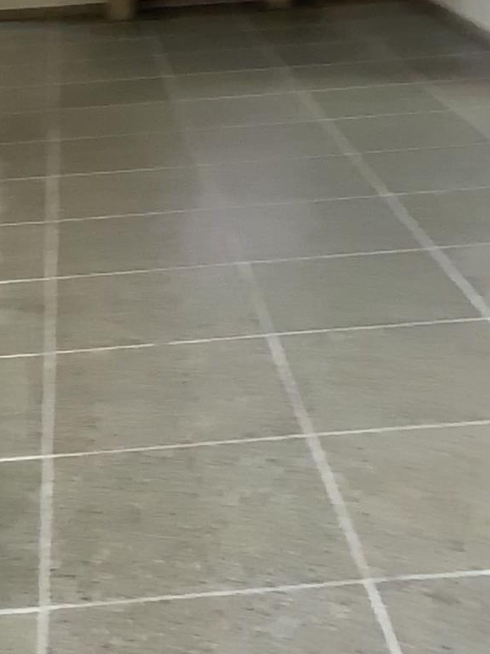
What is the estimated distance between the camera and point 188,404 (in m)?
3.75

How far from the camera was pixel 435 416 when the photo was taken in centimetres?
363

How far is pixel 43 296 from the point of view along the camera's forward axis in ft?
14.7

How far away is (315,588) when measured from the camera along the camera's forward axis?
2.91 meters

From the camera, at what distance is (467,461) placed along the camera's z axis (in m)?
3.40

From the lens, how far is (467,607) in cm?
284

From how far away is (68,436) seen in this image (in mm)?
3598
